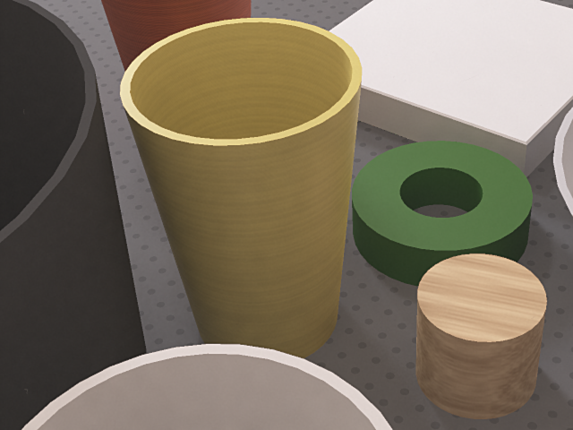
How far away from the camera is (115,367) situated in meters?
0.225

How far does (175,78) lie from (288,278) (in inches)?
3.01

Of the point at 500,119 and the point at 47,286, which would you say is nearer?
the point at 47,286

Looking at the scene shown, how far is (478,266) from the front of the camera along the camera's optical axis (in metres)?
0.330

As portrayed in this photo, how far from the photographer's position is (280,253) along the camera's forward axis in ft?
1.019

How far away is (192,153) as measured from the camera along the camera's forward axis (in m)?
0.282

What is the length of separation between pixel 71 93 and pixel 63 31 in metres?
0.024

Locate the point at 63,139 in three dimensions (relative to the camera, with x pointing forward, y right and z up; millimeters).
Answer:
(352, -78, 27)

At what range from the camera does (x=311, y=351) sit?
1.157ft

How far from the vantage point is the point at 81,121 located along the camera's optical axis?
269 millimetres

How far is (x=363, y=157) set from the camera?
444mm

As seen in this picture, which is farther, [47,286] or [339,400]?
[47,286]

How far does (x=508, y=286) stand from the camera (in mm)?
322

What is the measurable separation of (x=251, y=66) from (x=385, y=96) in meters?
0.119

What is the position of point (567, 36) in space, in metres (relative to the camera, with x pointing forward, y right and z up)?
(0.474, 0.133, 0.084)

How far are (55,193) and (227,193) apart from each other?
59mm

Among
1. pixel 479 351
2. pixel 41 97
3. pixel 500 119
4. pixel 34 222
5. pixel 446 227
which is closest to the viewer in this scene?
pixel 34 222
